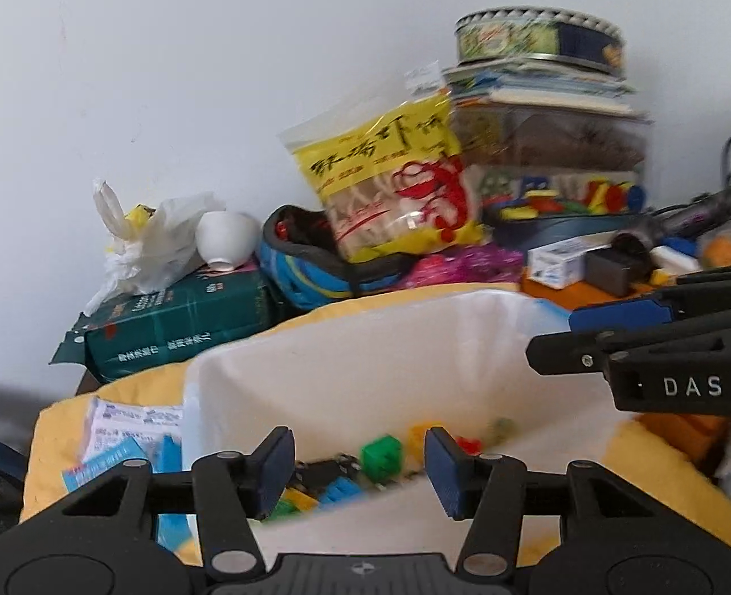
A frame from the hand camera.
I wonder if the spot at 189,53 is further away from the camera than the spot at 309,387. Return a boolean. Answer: True
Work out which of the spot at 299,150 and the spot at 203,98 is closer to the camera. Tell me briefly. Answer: The spot at 203,98, by the look of it.
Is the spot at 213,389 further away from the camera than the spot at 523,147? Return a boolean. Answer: False
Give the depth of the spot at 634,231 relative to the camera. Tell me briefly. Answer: I'd say 50.8 centimetres.
